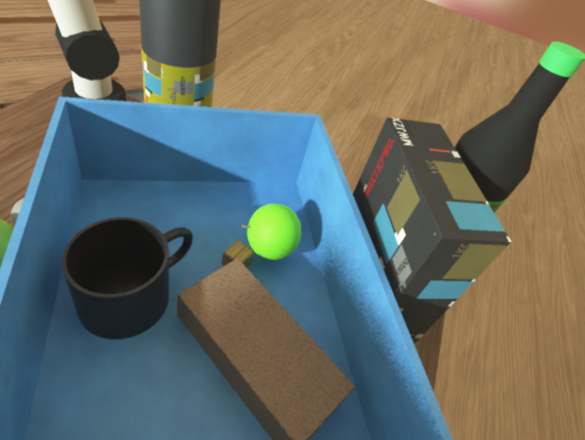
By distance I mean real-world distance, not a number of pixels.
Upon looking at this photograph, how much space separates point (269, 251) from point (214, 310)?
0.092m

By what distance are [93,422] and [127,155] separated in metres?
0.292

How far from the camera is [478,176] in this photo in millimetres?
401

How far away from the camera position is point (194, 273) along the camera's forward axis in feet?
1.504

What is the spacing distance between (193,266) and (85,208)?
15.3 cm

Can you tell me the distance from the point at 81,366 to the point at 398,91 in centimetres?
257.3

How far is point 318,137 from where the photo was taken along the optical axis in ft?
1.642

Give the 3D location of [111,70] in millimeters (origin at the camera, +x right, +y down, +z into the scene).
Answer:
(-249, -206, 544)

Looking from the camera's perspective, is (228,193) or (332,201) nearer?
(332,201)

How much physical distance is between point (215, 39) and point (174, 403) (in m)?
0.386

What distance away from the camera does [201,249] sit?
0.481m

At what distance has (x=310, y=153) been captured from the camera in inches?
20.83

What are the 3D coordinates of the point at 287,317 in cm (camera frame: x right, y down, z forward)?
(-0.4, 9.4, 39.9)

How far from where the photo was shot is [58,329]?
0.389 meters

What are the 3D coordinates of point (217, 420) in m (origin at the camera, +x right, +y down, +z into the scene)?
(-0.066, 0.176, 0.367)

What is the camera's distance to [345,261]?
16.93 inches

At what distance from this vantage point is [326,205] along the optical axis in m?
0.480

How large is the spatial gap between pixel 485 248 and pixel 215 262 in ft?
0.950

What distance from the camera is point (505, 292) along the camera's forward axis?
1.618 metres
